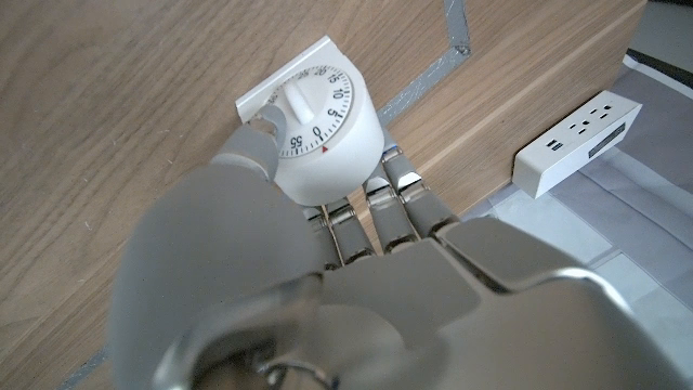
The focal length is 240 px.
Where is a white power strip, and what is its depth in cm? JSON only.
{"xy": [577, 141], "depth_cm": 32.0}
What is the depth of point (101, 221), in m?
0.190
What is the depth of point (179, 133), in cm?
17.1
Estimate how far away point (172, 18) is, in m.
0.134
